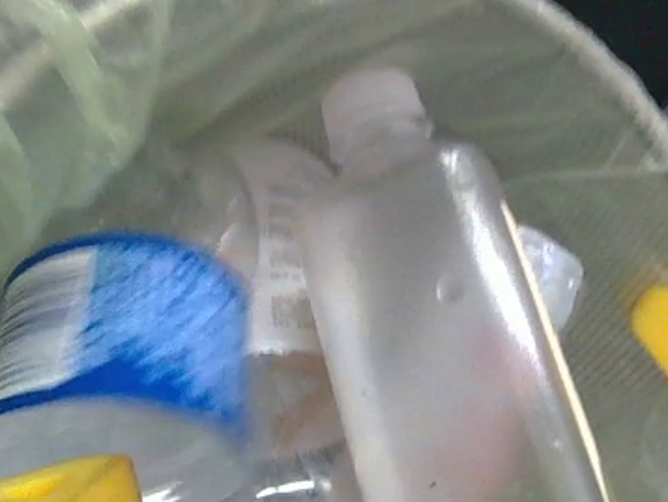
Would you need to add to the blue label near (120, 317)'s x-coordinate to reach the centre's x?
yes
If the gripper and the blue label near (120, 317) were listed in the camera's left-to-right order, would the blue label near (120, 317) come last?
no
